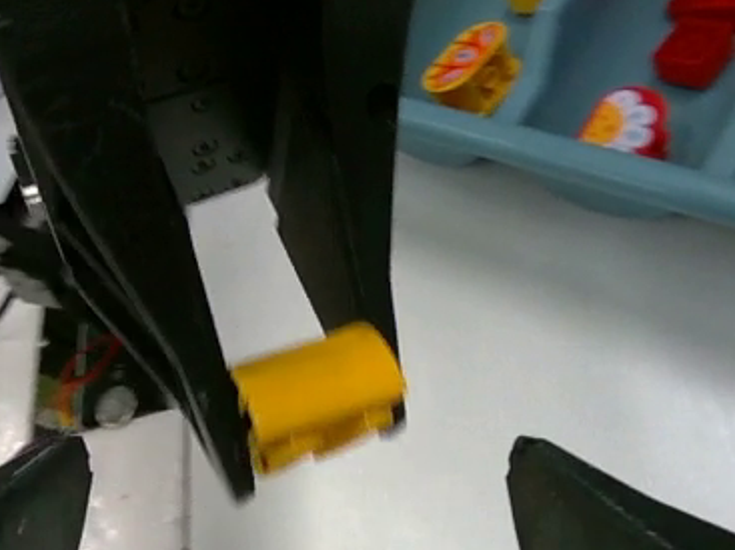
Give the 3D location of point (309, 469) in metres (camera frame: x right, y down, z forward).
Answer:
(-0.034, 0.115, 0.457)

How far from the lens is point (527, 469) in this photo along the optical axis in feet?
0.452

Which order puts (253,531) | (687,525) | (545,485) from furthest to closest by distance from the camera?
(253,531) > (545,485) > (687,525)

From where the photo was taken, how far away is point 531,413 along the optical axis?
1.411ft

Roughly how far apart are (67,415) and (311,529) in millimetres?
211

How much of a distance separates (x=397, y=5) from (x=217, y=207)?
0.455m

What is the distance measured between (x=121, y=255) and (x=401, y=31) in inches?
2.69

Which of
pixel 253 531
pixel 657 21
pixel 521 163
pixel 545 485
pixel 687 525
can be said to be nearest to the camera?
pixel 687 525

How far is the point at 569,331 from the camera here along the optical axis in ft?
1.467

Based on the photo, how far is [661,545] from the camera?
0.090 m

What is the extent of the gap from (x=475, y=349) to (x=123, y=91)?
35.2 centimetres

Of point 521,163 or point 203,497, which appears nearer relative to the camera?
point 521,163

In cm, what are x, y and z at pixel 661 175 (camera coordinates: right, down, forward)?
(13.1, -4.4, 36.9)

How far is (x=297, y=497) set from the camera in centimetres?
45.1

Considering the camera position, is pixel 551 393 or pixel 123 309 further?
pixel 551 393

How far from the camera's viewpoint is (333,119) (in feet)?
0.519

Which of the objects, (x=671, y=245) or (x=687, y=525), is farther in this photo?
(x=671, y=245)

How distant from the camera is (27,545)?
11.3 cm

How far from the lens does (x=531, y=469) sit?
0.136 meters

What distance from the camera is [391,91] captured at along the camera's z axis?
0.163 m

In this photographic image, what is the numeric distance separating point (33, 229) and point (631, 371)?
34.1cm

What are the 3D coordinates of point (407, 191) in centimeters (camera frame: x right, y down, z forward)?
(2.6, -5.5, 53.5)

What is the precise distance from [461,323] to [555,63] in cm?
15.8
